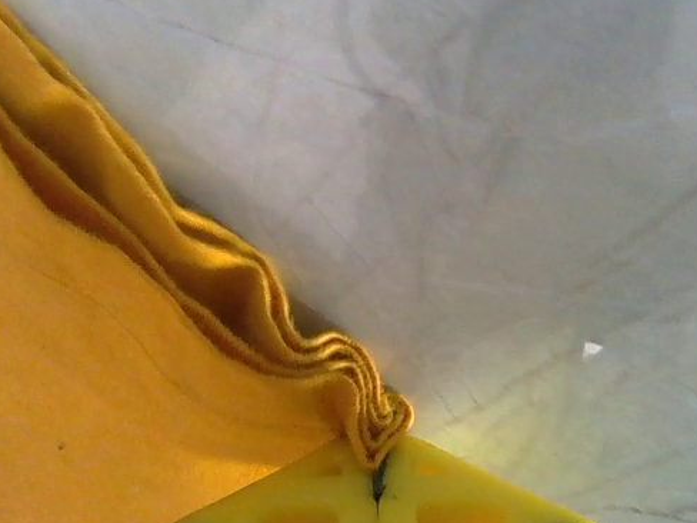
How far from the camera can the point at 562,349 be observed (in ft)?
0.253

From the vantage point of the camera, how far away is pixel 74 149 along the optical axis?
0.265ft

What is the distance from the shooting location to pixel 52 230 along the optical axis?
0.284ft

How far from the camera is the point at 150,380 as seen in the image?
94mm

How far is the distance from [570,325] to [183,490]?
0.246ft

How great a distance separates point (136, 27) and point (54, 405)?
7.1 centimetres

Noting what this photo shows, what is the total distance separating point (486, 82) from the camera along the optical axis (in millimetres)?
65

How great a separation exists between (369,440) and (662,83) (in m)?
0.061

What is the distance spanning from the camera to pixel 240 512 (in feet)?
0.225

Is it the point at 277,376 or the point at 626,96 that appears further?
the point at 277,376

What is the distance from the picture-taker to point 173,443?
3.89 inches

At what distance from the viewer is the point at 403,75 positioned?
67 mm

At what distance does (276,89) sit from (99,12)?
2.6cm

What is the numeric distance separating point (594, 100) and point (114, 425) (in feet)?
0.308

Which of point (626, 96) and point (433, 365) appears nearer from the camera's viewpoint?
point (626, 96)

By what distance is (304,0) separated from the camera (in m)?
0.066

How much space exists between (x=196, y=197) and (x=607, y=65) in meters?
0.057

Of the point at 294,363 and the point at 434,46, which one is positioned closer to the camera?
the point at 434,46

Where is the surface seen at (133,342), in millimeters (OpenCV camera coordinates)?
(-34, 13, 91)

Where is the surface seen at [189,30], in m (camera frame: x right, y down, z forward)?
(-0.020, -0.030, 0.072)

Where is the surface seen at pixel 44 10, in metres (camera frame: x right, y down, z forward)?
(-0.041, -0.034, 0.076)
